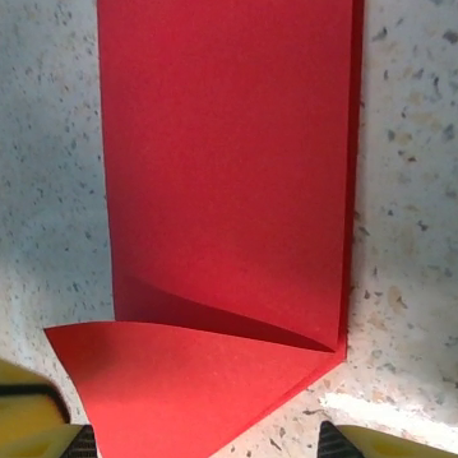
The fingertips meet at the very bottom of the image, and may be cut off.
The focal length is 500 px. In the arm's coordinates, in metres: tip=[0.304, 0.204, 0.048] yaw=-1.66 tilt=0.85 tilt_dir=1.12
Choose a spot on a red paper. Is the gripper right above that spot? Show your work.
Red paper: at (231, 49)
Spot straight below the gripper: (332, 384)
Error right in the image ~ -0.028 m
Error up in the image ~ 0.081 m
Image right, in the arm's axes = (cos(yaw), sin(yaw)) = (cos(-1.66), sin(-1.66)) = (-0.089, -0.996)
Image up, in the arm's axes = (-sin(yaw), cos(yaw)) = (0.996, -0.089)
Move = error right * image right + error up * image up = -0.028 * (-0.089, -0.996) + 0.081 * (0.996, -0.089) = (0.083, 0.021) m
Target = tip + move = (0.304, 0.204) + (0.083, 0.021) = (0.387, 0.225) m
Length of the move = sqrt(0.083**2 + 0.021**2) = 0.086 m
Lined up (within 0.02 m)? 0.086 >= 0.02, so no
